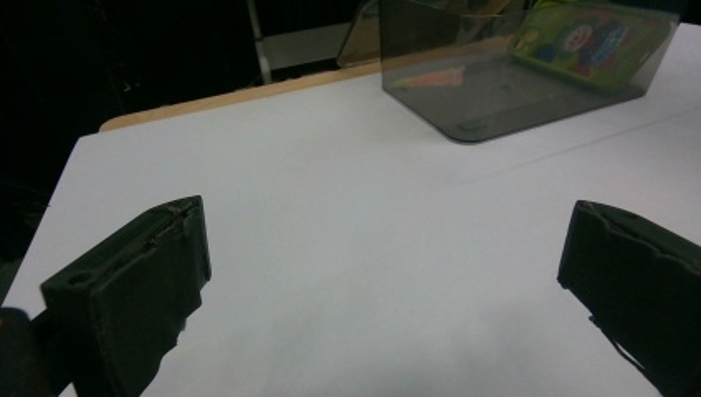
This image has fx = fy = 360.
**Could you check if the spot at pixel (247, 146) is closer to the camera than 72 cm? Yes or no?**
yes

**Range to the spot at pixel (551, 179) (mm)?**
~255 mm

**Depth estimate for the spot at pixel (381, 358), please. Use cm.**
~16.2 cm

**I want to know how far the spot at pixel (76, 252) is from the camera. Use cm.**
~23.3 cm

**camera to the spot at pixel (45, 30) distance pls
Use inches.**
~42.9 in

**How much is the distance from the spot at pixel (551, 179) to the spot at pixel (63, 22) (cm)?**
~142.3 cm

